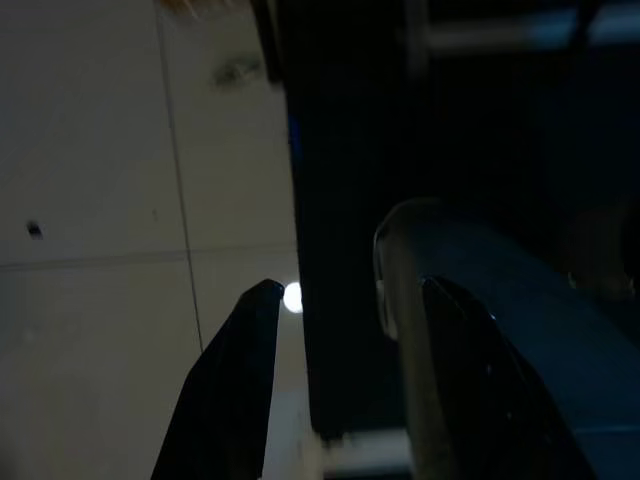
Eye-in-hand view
Which sits in front relative to the camera, the surface at (270, 55) or the surface at (66, 340)? Answer in JSON. -> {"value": "surface at (270, 55)"}
The surface at (205, 271) — depth in mm? Answer in JSON. -> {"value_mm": 703}
What's the camera depth reading for the surface at (217, 70) in mm? Answer in JSON. -> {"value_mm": 657}
